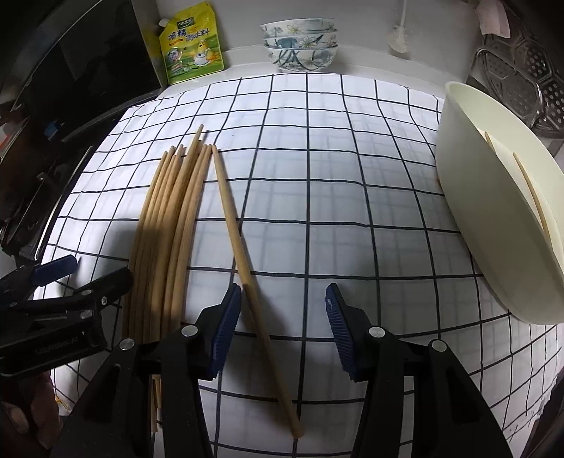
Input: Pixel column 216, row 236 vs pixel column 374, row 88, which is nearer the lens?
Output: Pixel column 216, row 236
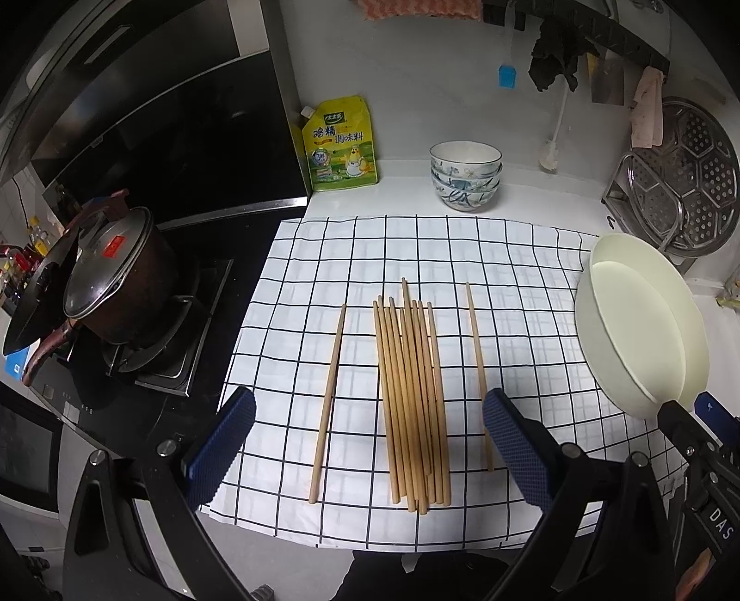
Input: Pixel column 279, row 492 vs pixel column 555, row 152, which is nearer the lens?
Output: Pixel column 279, row 492
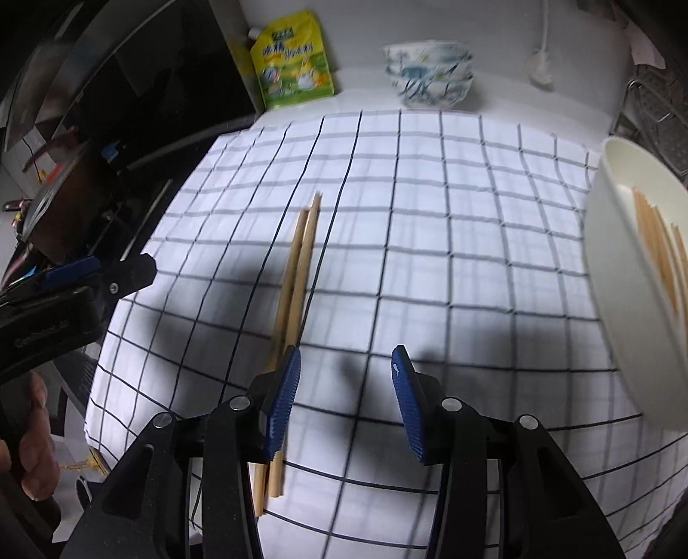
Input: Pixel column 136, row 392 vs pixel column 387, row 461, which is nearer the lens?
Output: Pixel column 387, row 461
